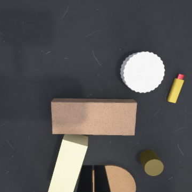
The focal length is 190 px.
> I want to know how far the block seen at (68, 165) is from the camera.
272 millimeters
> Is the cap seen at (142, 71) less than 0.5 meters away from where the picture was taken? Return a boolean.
True
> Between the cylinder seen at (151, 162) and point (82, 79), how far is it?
162 millimeters
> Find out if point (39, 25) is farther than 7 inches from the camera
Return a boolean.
True
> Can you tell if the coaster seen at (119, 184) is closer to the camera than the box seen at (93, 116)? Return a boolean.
False
